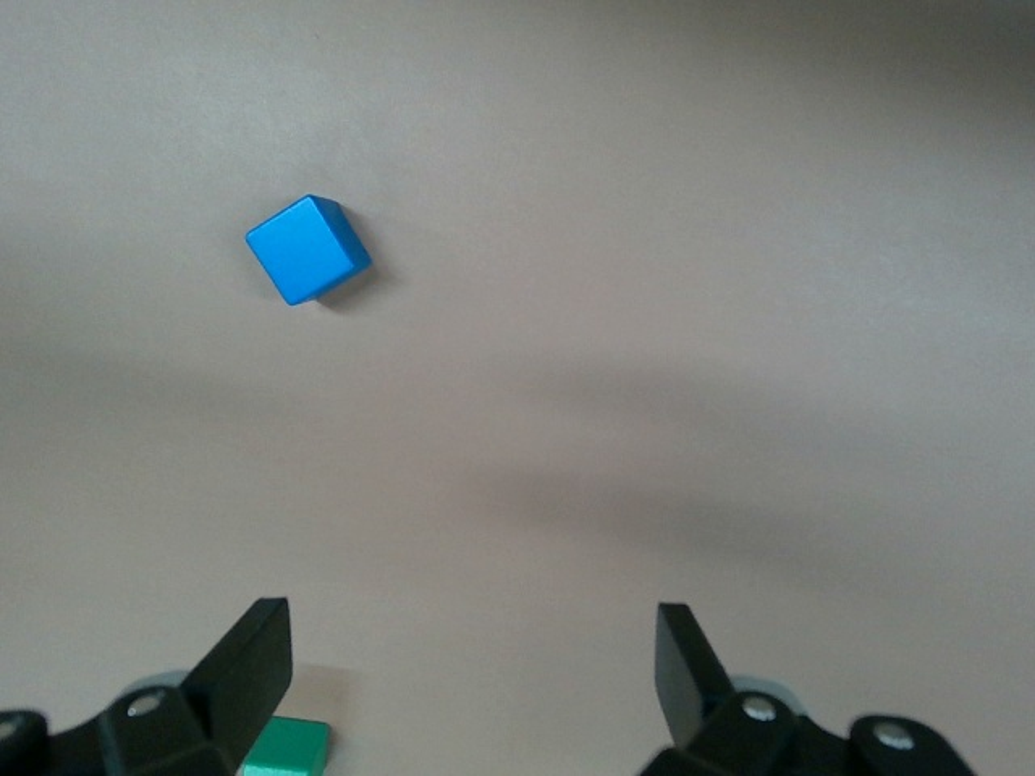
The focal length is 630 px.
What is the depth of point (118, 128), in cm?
40.3
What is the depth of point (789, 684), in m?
0.507
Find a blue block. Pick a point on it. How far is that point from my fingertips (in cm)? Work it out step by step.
Where the fingertips would meet: pixel (480, 618), depth ≈ 16.4 cm
Blue block: pixel (308, 246), depth ≈ 37.4 cm
Ahead = object depth − fingertip depth = 37.4 − 16.4 = 21.0 cm
Right of the fingertips ≈ -11.7 cm
Down from the fingertips ≈ -14.6 cm
Distance = √(ahead² + right² + down²) = √(21.0² + (-11.7)² + (-14.6)²) = 28.1 cm
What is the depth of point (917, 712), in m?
0.515
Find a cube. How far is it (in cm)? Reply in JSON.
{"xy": [288, 747], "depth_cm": 47.8}
